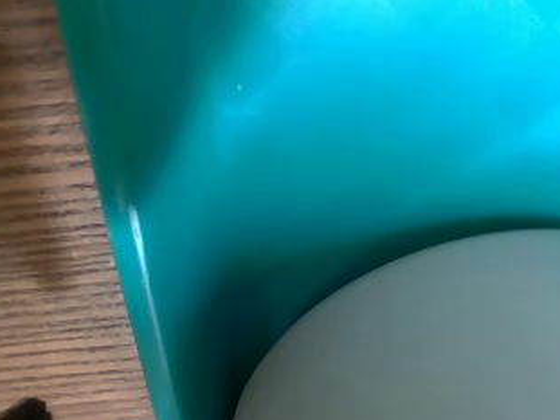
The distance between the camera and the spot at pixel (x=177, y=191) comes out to 8.6 cm.
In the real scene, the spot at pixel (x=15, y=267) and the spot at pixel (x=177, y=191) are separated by 3.7 cm, point to point.
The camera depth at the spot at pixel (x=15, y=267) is 10.0 cm.
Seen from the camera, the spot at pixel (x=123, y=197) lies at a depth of 7.6 cm.
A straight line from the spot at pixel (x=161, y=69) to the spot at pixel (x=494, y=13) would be 4.6 cm long.
